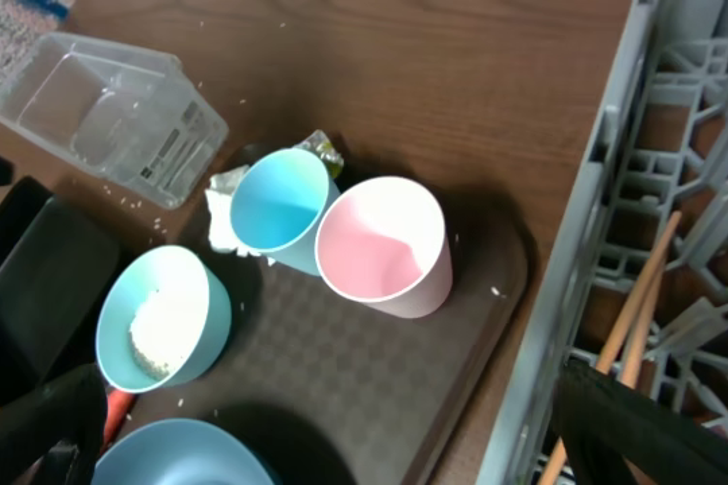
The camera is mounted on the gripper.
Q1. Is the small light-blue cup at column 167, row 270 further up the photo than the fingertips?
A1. Yes

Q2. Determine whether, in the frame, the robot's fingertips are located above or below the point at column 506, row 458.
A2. Above

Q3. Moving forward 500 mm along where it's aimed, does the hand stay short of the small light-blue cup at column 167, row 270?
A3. No

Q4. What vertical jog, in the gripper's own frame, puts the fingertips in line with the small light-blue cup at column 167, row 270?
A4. Down 115 mm

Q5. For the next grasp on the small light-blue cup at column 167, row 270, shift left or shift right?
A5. Left

